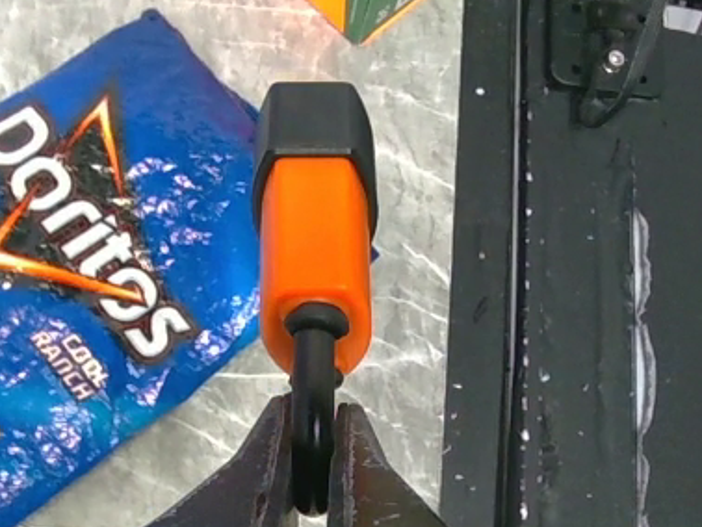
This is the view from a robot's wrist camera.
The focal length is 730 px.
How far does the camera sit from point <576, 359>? 37.8 cm
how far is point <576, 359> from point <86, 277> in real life 24.7 cm
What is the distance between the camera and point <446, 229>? 39.2 cm
